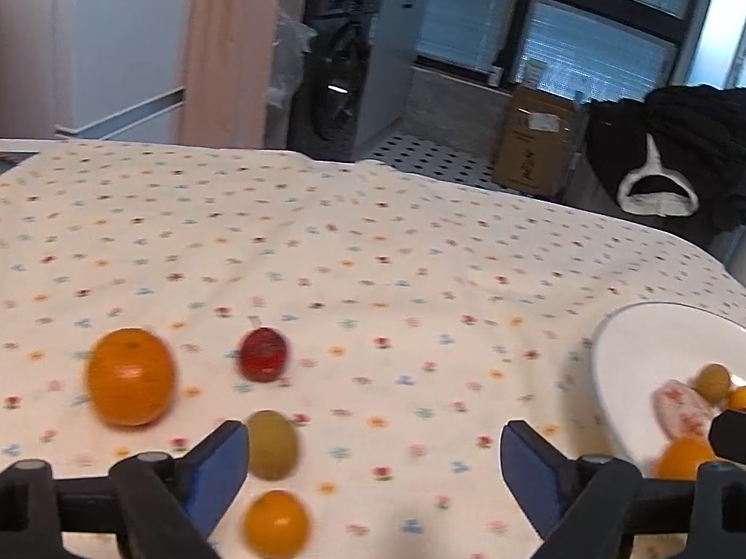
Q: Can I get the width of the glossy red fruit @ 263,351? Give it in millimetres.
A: The width across the glossy red fruit @ 263,351 works out to 24 millimetres.
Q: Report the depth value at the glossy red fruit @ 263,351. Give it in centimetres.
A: Seen from the camera, the glossy red fruit @ 263,351 lies at a depth of 26.2 centimetres.
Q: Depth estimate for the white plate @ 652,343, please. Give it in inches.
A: The distance from the camera to the white plate @ 652,343 is 12.4 inches.
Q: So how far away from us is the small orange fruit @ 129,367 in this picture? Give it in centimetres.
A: The estimated depth of the small orange fruit @ 129,367 from the camera is 21.3 centimetres.
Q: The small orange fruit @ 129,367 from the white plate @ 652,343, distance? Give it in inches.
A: The straight-line distance between the small orange fruit @ 129,367 and the white plate @ 652,343 is 11.4 inches.
